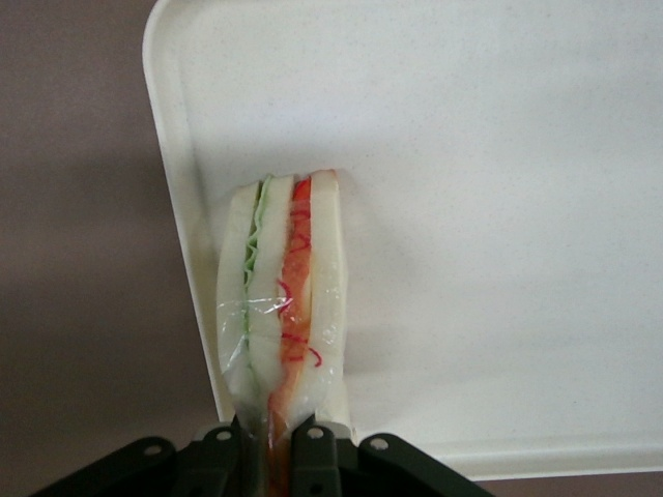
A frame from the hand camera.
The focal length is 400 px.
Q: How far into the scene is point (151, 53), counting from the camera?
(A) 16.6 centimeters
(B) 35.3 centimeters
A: (A) 16.6 centimeters
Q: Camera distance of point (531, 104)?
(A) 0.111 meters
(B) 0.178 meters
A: (B) 0.178 meters
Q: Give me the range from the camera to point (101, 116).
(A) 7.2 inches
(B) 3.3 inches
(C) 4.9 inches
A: (A) 7.2 inches
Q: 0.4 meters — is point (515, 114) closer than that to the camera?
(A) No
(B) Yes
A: (B) Yes
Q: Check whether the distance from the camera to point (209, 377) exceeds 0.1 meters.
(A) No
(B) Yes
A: (B) Yes
